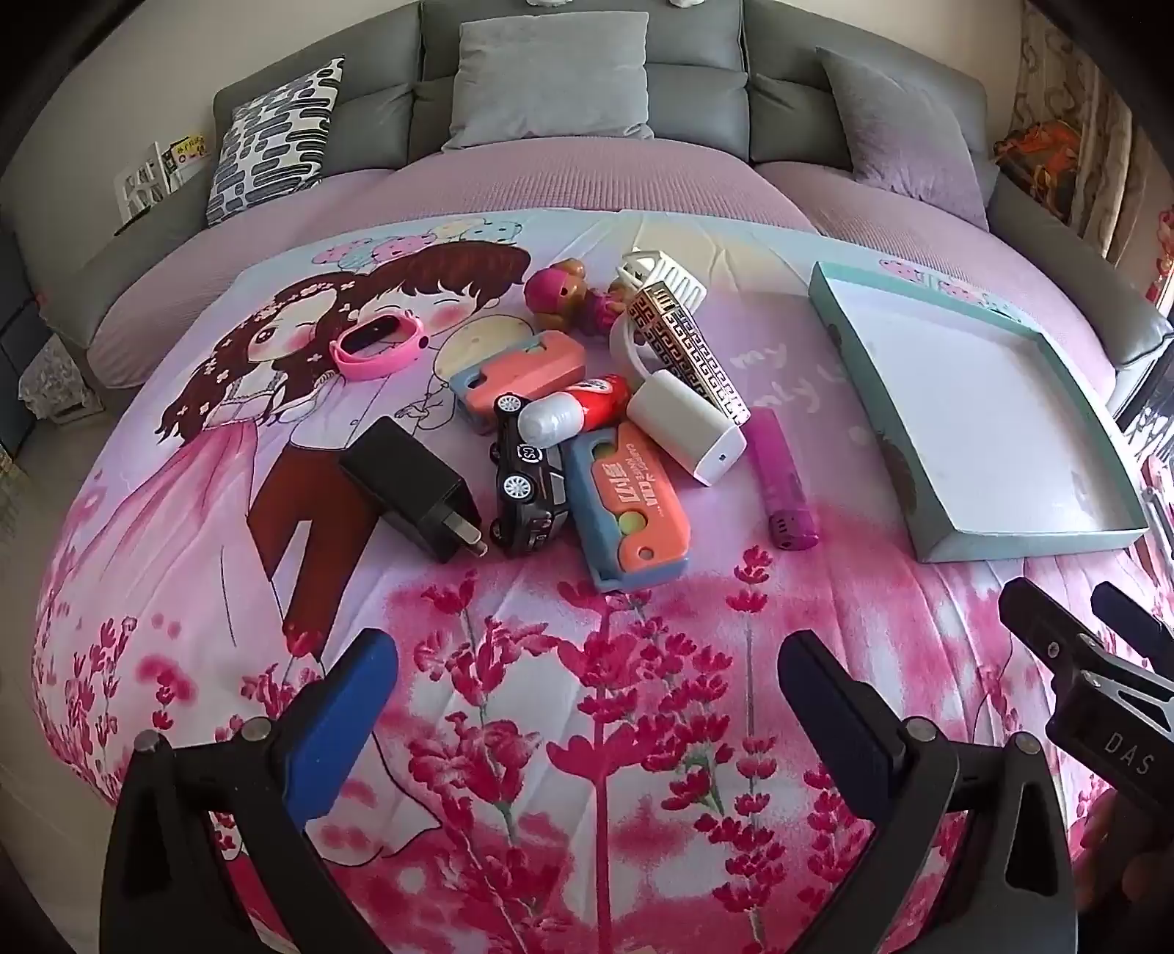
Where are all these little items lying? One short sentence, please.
They are lying on a pink floral cloth with a cartoon couple on it, spread over a bed with a grey padded headboard.

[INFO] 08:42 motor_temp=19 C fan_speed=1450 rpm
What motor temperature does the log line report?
19 °C

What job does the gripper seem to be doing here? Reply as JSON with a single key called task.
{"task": "picking up small items from a pile, perhaps to put them in the open box lid"}

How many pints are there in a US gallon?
8 pints

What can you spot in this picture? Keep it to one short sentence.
I can see a toy car, a black plug, a pink wristband, a purple lighter, two orange-and-blue objects, a small red bottle, a shallow box lid, some pillows and gripper jaws.

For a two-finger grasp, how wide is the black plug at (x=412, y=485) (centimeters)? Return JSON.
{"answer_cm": 2.8}

